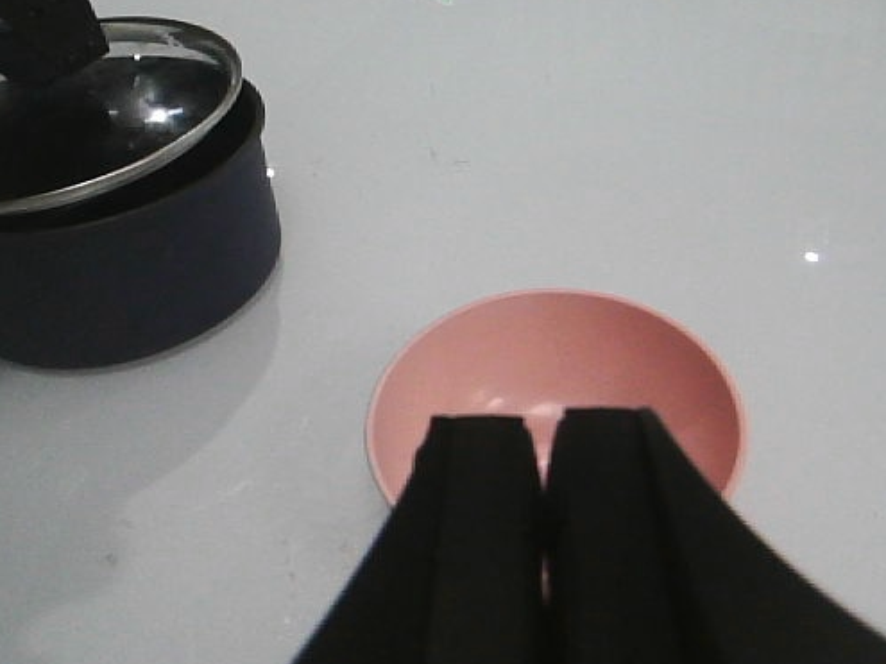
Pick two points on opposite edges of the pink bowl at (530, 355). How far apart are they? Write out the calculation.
Actual span ≈ 13.3 cm
Edges: (373, 398), (735, 389)
Apparent span = √((735 - 373)² + (398 - 389)²) = 362 px
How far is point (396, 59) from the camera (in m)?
0.684
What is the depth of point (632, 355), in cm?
36.5
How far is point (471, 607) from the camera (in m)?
0.075
